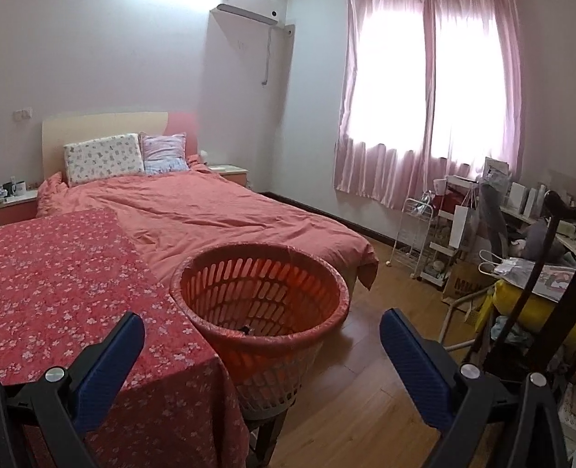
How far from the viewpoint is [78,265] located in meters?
0.362

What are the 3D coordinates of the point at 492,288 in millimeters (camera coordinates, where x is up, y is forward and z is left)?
(-332, 1396, -1268)

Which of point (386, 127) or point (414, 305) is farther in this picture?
point (386, 127)

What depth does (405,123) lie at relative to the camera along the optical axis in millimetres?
2177

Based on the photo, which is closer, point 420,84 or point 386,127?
point 420,84

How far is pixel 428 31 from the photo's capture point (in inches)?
67.89

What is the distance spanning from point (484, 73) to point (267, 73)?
235.2 cm

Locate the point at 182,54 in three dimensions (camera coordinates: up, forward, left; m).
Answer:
(1.735, 2.193, 0.974)

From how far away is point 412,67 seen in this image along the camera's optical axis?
197.0cm

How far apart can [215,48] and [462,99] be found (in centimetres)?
236.0

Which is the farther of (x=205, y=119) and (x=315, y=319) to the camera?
(x=205, y=119)

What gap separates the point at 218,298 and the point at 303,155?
9.103 feet

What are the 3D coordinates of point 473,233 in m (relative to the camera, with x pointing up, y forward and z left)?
(0.003, 1.580, -1.218)

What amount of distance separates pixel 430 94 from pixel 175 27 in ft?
7.750

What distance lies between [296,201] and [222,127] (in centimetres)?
119.1

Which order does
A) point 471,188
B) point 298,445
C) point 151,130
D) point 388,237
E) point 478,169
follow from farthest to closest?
1. point 388,237
2. point 151,130
3. point 478,169
4. point 471,188
5. point 298,445

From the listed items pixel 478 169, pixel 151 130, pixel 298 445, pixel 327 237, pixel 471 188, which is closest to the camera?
pixel 298 445

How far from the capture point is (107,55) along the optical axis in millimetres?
1702

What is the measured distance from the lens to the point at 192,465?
0.277 meters

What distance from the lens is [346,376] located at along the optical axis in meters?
1.087

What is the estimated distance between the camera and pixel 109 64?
1758 millimetres

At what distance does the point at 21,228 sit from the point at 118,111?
6.778ft

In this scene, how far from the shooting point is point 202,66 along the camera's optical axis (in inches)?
93.92
